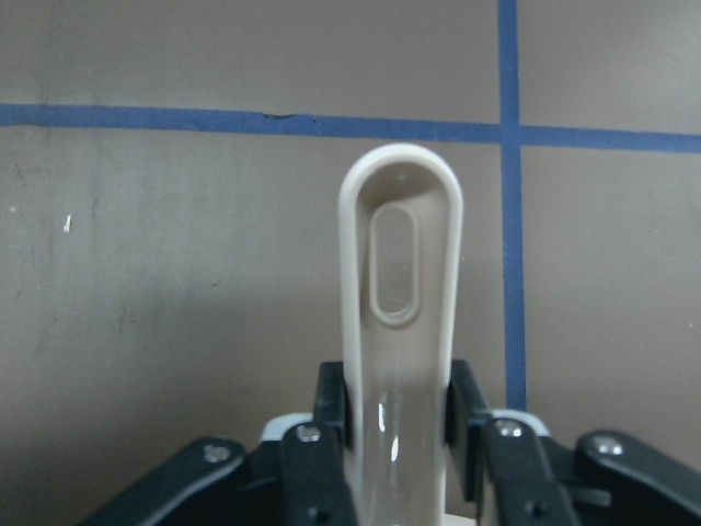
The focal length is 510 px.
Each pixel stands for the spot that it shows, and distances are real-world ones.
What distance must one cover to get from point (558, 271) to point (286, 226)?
129 millimetres

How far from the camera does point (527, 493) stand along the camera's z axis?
8.1 centimetres

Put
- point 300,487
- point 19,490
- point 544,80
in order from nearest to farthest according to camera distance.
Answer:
1. point 300,487
2. point 19,490
3. point 544,80

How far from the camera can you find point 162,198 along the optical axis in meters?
0.226

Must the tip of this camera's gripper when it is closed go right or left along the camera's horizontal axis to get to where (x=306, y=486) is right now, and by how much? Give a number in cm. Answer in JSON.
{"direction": "left", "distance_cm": 2.0}

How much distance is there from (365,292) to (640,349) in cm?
16.5

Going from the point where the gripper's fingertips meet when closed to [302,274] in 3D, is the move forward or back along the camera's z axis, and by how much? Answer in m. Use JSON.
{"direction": "forward", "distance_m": 0.070}

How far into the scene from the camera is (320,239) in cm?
23.1

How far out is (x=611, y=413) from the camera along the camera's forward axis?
0.239 metres

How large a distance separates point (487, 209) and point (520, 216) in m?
0.016

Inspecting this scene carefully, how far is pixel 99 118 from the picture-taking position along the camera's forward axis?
225mm

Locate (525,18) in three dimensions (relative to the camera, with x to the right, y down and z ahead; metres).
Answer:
(0.082, -0.120, 0.251)

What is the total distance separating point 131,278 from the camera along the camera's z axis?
22.2 cm

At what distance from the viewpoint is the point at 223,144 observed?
23.0 cm

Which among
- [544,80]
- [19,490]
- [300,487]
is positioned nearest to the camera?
[300,487]

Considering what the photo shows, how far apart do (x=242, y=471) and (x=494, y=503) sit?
49 millimetres

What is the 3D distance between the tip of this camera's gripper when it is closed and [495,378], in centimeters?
9.2

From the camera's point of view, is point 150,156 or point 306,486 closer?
point 306,486

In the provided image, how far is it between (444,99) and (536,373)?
135 mm

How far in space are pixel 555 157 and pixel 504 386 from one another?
11.2cm

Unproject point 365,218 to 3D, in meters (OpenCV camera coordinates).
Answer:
(0.002, -0.012, 0.140)

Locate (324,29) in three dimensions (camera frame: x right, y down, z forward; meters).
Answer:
(-0.016, -0.109, 0.239)

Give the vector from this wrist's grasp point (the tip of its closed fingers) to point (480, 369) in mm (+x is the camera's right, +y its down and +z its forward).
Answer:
(44, 11, 75)

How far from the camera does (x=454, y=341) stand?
0.758 feet

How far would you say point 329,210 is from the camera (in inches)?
9.18

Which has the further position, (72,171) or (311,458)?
(72,171)

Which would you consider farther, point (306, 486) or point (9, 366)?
point (9, 366)
